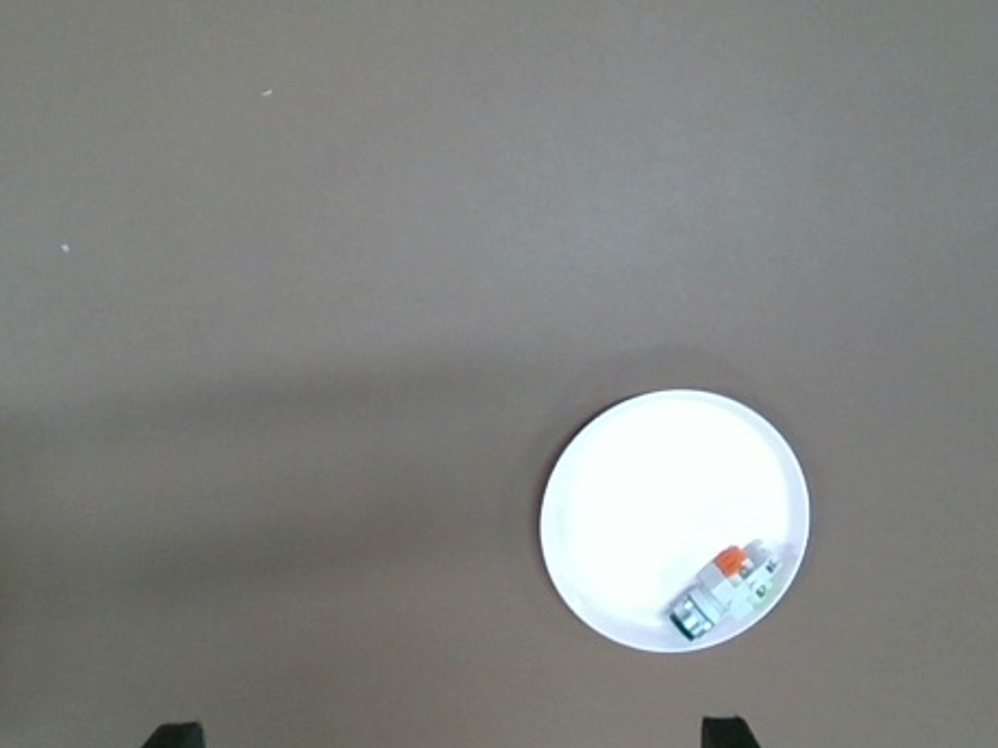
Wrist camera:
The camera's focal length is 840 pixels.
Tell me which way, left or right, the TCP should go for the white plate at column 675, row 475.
right

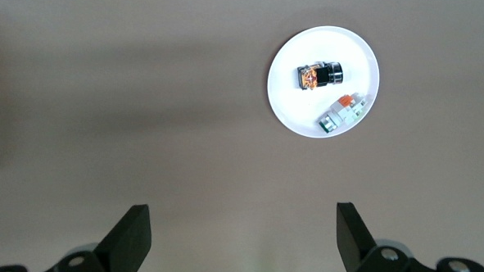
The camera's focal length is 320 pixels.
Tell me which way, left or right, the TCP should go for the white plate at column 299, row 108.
right

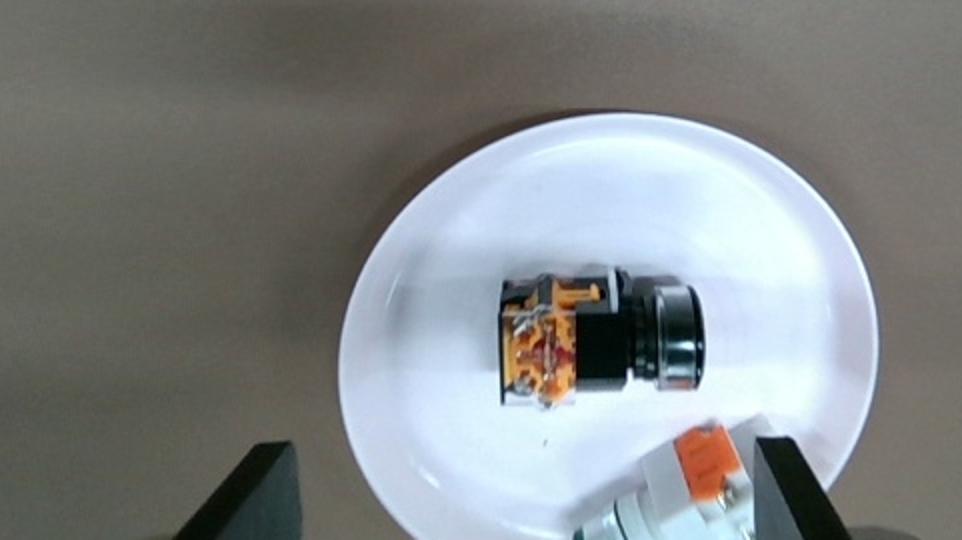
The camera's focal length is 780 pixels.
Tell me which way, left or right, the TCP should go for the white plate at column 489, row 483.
left

